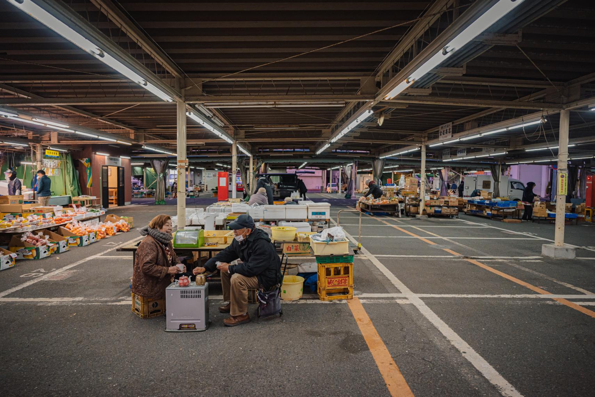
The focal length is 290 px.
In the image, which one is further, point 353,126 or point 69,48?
point 353,126

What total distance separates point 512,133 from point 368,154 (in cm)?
1174

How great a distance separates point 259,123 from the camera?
13.5 metres

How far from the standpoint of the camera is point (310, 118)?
12.7 m

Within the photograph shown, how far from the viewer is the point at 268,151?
24609mm

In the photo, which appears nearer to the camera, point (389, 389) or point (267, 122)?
point (389, 389)

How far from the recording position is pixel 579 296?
196 inches

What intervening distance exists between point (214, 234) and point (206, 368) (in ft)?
8.63

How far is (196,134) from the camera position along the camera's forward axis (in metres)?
17.1

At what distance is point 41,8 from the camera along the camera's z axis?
316cm

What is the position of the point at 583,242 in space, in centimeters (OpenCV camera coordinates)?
(974, 149, 982)

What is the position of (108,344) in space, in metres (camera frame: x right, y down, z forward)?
(-2.21, 1.71, 3.38)

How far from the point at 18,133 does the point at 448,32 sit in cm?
1985

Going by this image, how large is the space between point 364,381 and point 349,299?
198cm

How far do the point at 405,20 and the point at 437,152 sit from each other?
23.0m

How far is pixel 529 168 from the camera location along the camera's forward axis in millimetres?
35500

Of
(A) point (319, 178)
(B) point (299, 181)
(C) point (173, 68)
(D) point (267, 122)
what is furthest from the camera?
(A) point (319, 178)

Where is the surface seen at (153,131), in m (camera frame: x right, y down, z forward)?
(-7.83, -3.67, 15.70)

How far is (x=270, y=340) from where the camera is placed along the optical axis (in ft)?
11.5

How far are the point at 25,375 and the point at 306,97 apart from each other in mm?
6969

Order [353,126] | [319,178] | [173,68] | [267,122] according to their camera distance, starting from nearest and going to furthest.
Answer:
[173,68] → [353,126] → [267,122] → [319,178]

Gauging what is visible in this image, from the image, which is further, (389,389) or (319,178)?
(319,178)

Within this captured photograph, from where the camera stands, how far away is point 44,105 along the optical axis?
800 centimetres
